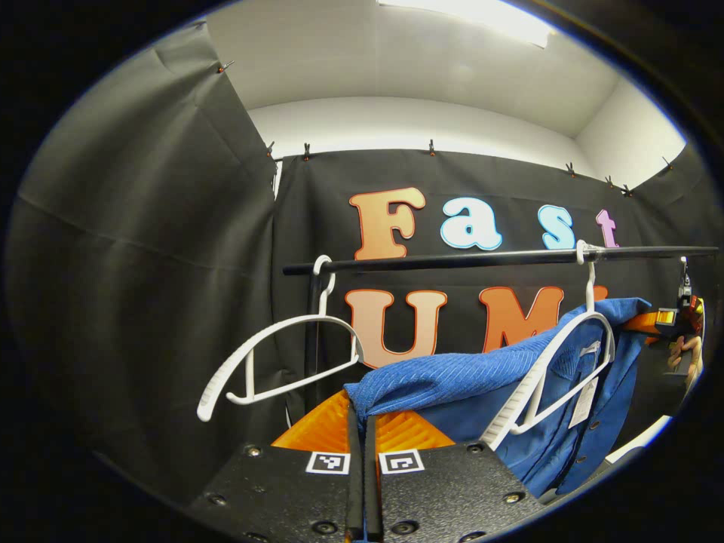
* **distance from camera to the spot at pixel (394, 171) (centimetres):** 91.4
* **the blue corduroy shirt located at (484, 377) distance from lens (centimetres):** 10.8
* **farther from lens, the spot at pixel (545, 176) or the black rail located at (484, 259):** spot at pixel (545, 176)
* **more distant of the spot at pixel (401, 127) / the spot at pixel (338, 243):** spot at pixel (401, 127)
